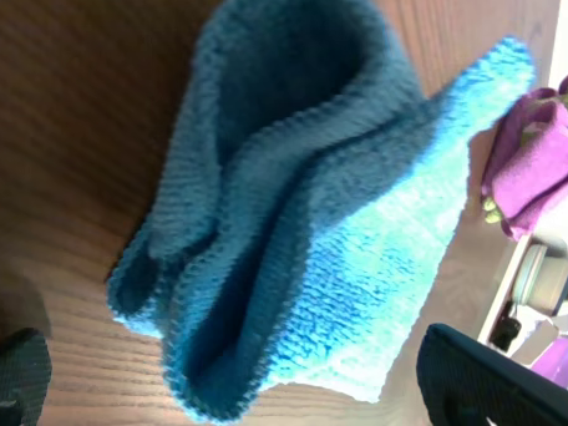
How much lateral travel brings the tool tip in line with the fabric at (551, 150)?
=> 294 millimetres right
How far sideways must you move the gripper to be aligned with the blue cloth at (274, 274)?
=> 12 millimetres right
How far past the fingertips, in the pointing direction, is the fabric at (551, 150)?
=> around 276 millimetres
tcp to the blue cloth at (274, 274) along the approach axis, how far
=> around 8 millimetres
